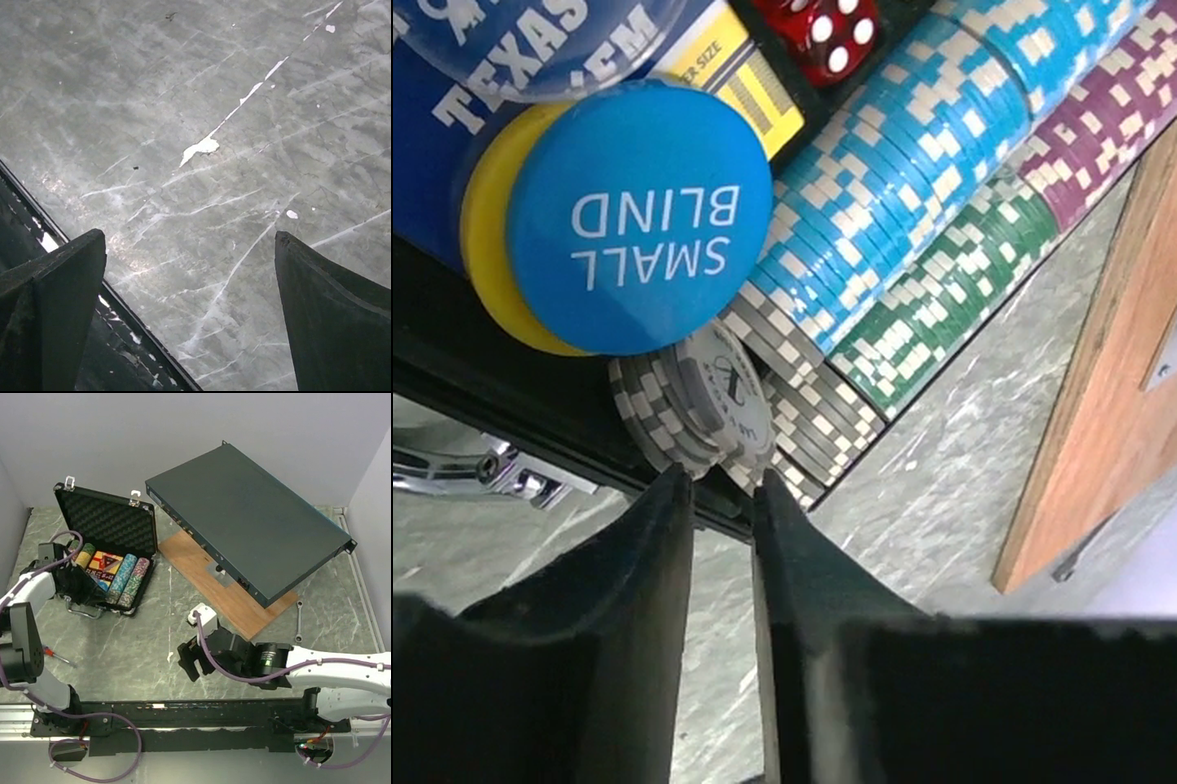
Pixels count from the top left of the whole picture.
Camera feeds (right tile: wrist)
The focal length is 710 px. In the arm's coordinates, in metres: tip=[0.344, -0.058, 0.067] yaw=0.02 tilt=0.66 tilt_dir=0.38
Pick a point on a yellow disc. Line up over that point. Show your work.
Yellow disc: at (483, 244)
Going straight down, the gripper lands at: (700, 454)
Gap right in the picture ~ -0.032 m
Gap up in the picture ~ 0.055 m
Picture right, in the arm's axes = (cos(yaw), sin(yaw)) = (cos(0.02), sin(0.02)) = (1.000, 0.020)
Picture up, in the arm's axes = (-sin(yaw), cos(yaw)) = (-0.020, 1.000)
Move = gap right * picture right + gap up * picture up = -0.032 * (1.000, 0.020) + 0.055 * (-0.020, 1.000) = (-0.033, 0.054) m
Target = tip + move = (0.344, -0.058) + (-0.033, 0.054) = (0.311, -0.004) m
Distance to move = sqrt((-0.033)**2 + 0.054**2) = 0.063 m
Lined up before the move (within 0.02 m)? 0.063 >= 0.02, so no
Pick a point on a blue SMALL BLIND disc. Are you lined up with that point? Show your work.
Blue SMALL BLIND disc: at (637, 212)
Going straight down, the gripper lands at: (700, 454)
Gap right in the picture ~ -0.008 m
Gap up in the picture ~ 0.056 m
Picture right, in the arm's axes = (cos(yaw), sin(yaw)) = (cos(0.02), sin(0.02)) = (1.000, 0.020)
Picture up, in the arm's axes = (-sin(yaw), cos(yaw)) = (-0.020, 1.000)
Move = gap right * picture right + gap up * picture up = -0.008 * (1.000, 0.020) + 0.056 * (-0.020, 1.000) = (-0.009, 0.056) m
Target = tip + move = (0.344, -0.058) + (-0.009, 0.056) = (0.335, -0.002) m
Distance to move = sqrt((-0.009)**2 + 0.056**2) = 0.057 m
Lined up (within 0.02 m)? 0.057 >= 0.02, so no
